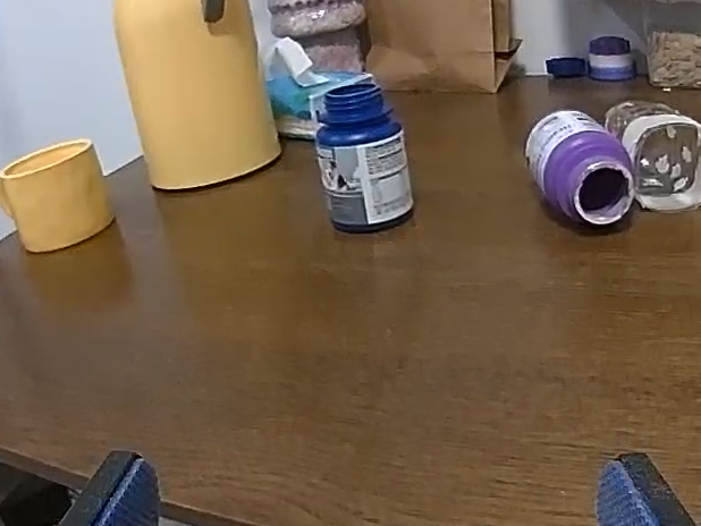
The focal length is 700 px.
In this photo, of the yellow mug and the blue bottle at pixel (360, 137), the more distant one is the yellow mug.
In reality, the blue bottle at pixel (360, 137) is 0.059 meters wide.
The span of the blue bottle at pixel (360, 137) along its longest direction is 0.104 meters.
The vector from the yellow mug at pixel (57, 200) to the purple bottle at pixel (580, 163) has a length of 0.422 meters.
